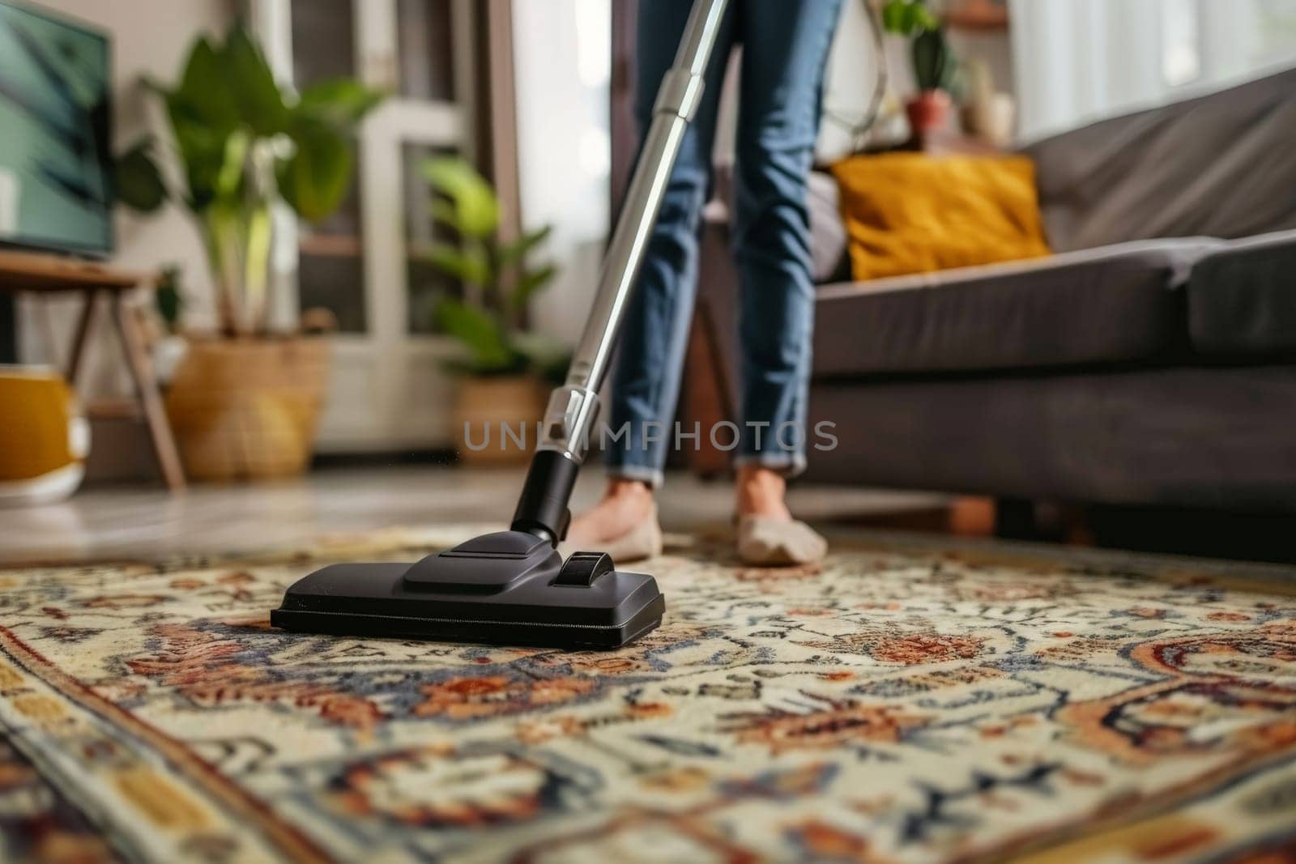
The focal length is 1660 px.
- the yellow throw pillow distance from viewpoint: 3.43 meters.
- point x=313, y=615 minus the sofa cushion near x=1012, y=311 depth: -0.77 meters.
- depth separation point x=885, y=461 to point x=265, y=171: 2.13 meters.
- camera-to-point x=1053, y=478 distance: 2.67 meters.
